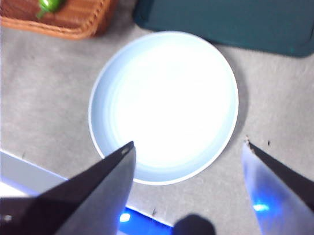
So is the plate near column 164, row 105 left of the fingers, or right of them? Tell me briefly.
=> To center on the plate near column 164, row 105, the arm must translate left.
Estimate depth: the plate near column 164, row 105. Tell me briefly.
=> The estimated depth of the plate near column 164, row 105 from the camera is 35.3 cm.
